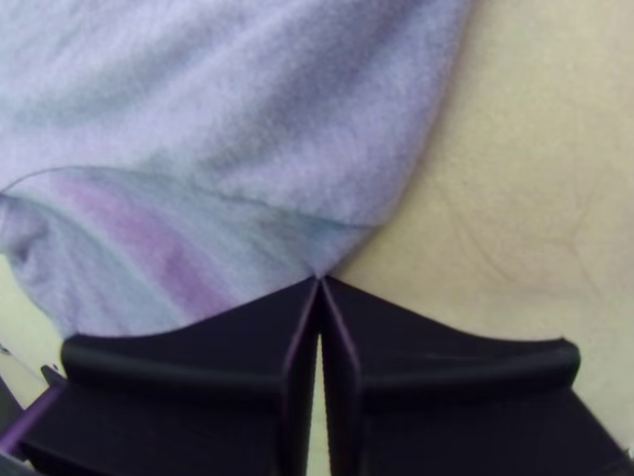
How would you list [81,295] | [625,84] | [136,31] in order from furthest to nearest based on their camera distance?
[81,295], [136,31], [625,84]

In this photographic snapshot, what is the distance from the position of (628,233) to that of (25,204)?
24.2 cm

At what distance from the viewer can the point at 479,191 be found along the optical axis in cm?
9.2

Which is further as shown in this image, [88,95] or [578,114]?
[88,95]

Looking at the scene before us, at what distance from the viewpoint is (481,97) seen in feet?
0.267

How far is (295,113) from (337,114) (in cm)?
1.1

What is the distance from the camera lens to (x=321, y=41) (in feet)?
0.260

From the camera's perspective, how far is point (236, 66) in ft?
0.286

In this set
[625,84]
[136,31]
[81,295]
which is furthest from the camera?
[81,295]

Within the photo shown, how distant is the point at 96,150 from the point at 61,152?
0.023 m

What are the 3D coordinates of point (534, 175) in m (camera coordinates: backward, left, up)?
(-0.086, -0.058, 0.015)

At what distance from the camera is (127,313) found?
0.148 metres

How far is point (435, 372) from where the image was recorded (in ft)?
0.130

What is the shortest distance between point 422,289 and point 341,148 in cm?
5.0

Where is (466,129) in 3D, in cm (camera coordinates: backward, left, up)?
(-8.6, -3.8, 2.7)

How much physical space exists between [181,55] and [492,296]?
0.385 ft

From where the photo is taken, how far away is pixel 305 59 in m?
0.082

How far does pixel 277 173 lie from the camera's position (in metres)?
0.098

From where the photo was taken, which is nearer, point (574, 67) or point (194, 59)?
point (574, 67)

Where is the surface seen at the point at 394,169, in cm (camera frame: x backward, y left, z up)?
(-9.1, -2.0, 1.7)

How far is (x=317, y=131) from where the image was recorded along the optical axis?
9.2 centimetres

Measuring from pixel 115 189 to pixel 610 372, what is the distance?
0.201 metres

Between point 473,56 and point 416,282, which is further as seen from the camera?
point 416,282
